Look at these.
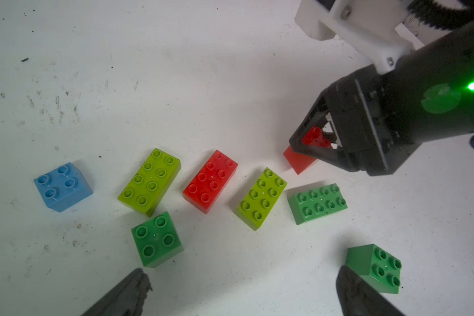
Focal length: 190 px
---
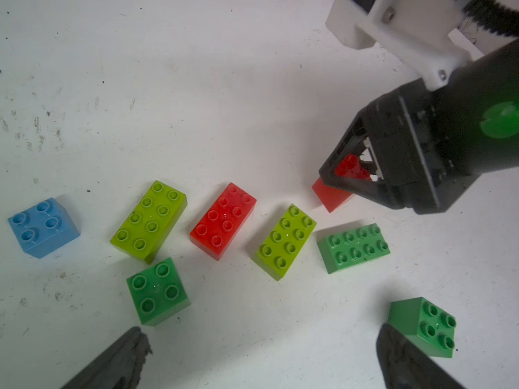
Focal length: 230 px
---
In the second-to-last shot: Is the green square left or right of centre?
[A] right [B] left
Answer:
[B]
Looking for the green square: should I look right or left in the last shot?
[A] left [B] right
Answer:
[A]
